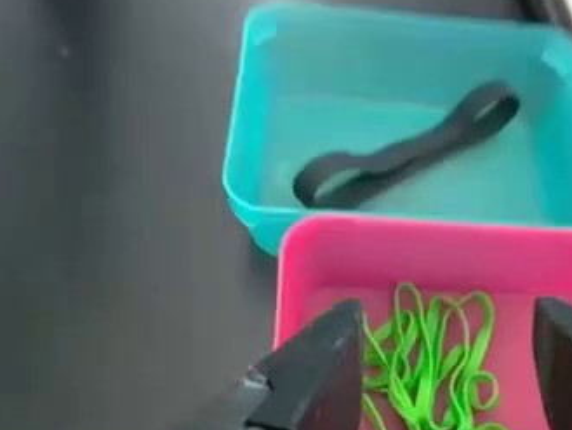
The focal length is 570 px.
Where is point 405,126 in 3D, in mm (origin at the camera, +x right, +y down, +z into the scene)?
(75, -55, 350)

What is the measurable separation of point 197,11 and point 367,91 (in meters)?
0.13

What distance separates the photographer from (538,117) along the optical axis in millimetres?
333

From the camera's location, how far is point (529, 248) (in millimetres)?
255

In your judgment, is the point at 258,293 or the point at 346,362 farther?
the point at 258,293

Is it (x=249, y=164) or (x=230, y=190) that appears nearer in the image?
(x=230, y=190)

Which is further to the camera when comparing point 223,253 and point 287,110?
point 287,110

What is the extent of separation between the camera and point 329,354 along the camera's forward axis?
0.266ft

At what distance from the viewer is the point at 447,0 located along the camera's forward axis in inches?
16.05

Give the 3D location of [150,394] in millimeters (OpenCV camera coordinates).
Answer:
(-63, 85, 280)

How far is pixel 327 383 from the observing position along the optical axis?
7.5 cm

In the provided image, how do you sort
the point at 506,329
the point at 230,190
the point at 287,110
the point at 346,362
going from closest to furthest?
the point at 346,362
the point at 230,190
the point at 506,329
the point at 287,110

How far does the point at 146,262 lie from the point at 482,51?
0.22 metres

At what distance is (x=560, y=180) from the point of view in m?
0.30

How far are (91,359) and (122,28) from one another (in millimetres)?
216

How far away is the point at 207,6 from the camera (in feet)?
1.32

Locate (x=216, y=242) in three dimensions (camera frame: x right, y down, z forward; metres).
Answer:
(-0.036, 0.015, 0.317)

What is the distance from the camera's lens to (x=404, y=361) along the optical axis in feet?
0.89

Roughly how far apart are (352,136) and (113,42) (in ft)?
0.54

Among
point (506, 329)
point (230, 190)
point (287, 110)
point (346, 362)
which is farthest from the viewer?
point (287, 110)

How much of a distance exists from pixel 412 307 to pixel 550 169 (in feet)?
0.39

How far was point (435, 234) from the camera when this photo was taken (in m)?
0.25

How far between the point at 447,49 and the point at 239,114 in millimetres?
130
